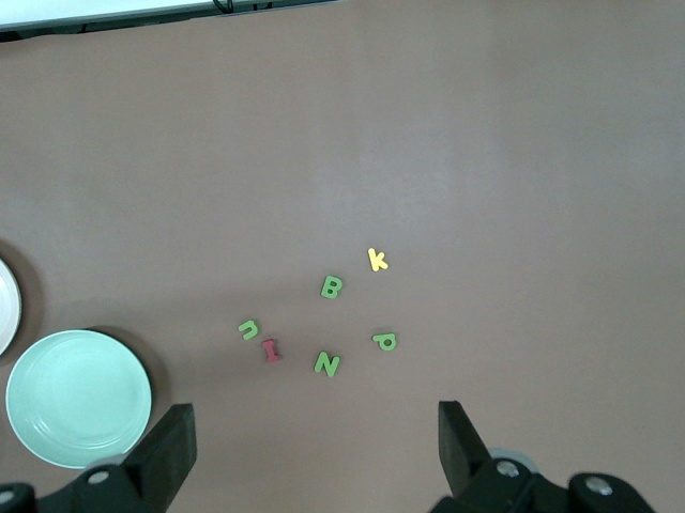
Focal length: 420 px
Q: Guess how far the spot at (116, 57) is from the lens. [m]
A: Roughly 0.574m from the viewpoint.
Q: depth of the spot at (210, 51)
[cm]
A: Roughly 57.8cm from the viewpoint.
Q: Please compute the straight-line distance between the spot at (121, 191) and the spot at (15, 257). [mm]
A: Best guess: 179mm.
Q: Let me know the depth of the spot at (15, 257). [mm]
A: Approximately 586mm.
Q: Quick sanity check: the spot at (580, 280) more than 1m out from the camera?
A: No
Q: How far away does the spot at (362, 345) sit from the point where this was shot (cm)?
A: Approximately 60.8cm.
